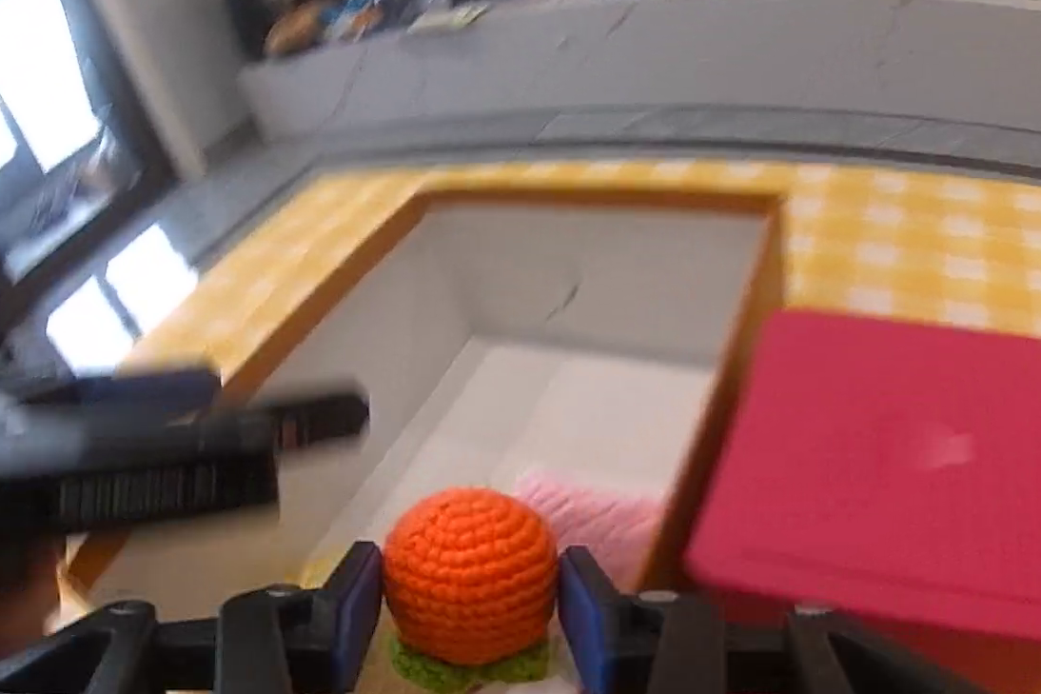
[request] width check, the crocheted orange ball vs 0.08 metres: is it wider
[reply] No
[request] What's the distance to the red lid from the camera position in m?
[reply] 0.172 metres
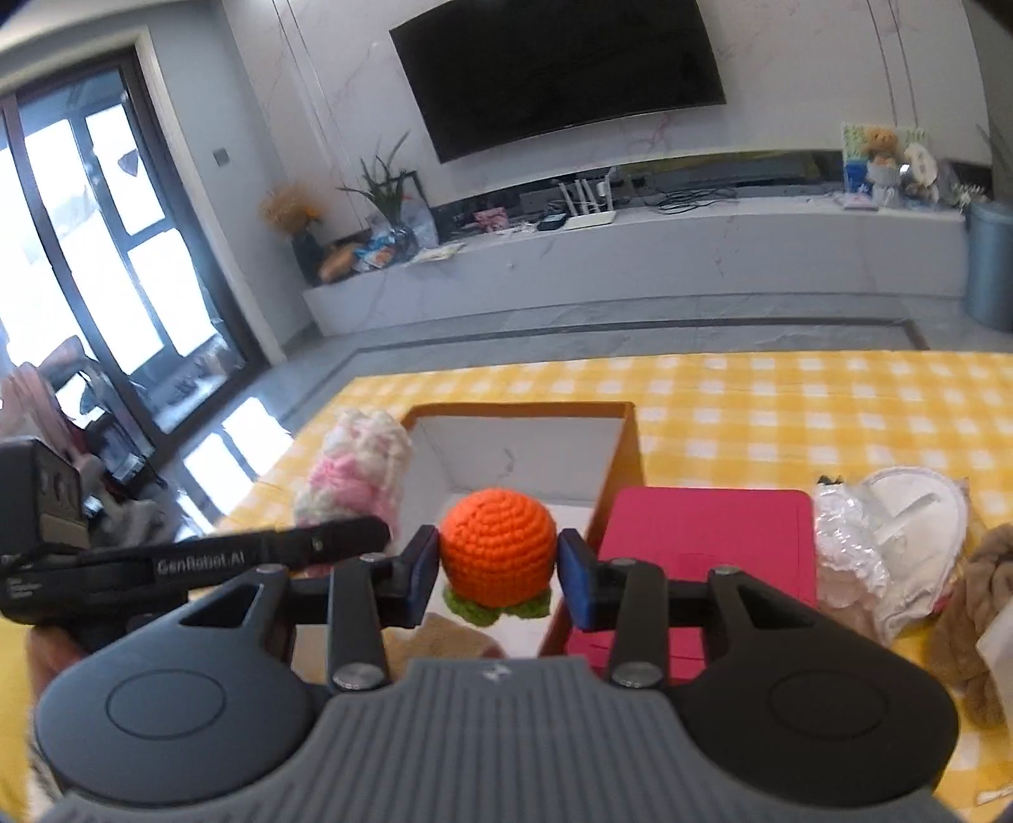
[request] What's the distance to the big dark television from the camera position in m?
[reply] 1.442 metres
